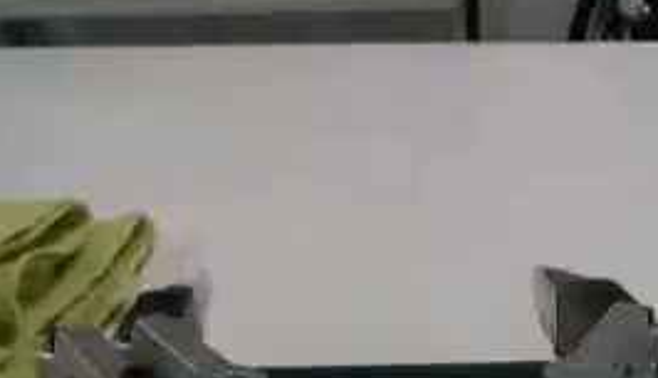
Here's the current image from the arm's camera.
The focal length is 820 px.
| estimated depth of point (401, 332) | 13.8in |
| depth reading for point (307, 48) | 27.6in |
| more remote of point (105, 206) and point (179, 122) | Point (179, 122) |
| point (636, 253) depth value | 15.0in |
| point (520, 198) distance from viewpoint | 17.2in |
